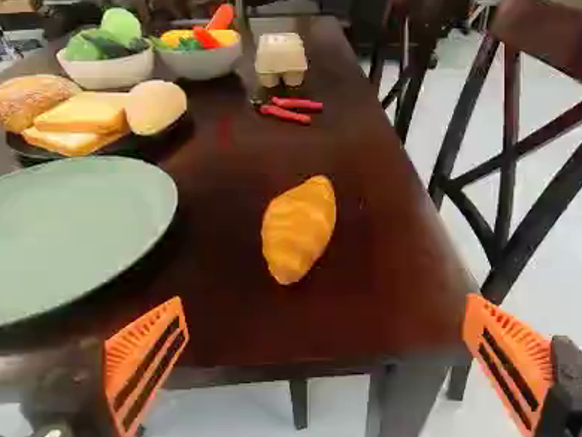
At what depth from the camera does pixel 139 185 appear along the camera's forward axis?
419mm

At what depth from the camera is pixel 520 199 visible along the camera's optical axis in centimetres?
150.2

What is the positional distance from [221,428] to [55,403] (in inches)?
35.05

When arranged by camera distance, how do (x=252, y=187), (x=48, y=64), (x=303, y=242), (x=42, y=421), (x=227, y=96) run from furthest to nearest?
(x=48, y=64), (x=227, y=96), (x=252, y=187), (x=303, y=242), (x=42, y=421)

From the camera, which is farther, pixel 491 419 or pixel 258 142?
pixel 491 419

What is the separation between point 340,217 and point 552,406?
27.9 cm

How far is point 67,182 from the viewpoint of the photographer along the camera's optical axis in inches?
16.81

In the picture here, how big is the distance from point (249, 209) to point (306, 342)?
0.178 meters

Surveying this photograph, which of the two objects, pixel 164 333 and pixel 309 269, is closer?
pixel 164 333

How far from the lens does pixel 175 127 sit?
566mm

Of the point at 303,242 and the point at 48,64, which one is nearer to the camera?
the point at 303,242

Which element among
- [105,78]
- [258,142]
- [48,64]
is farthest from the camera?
[48,64]

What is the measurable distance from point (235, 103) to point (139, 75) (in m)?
0.155

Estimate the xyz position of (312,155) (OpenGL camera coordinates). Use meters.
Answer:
(0.030, 0.082, -0.480)

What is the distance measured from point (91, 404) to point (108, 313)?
20.1 centimetres

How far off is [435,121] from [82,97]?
205.4cm

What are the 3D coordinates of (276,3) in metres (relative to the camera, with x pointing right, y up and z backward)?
(-0.115, 1.863, -3.200)

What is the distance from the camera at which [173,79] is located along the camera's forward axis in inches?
28.18

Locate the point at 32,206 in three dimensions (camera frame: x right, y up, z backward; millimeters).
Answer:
(-270, 11, -398)

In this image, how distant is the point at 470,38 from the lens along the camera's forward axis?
3.697 m

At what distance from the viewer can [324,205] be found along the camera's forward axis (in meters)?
0.334

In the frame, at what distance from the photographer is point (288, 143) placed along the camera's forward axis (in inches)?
20.05

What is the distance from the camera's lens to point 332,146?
19.58 inches
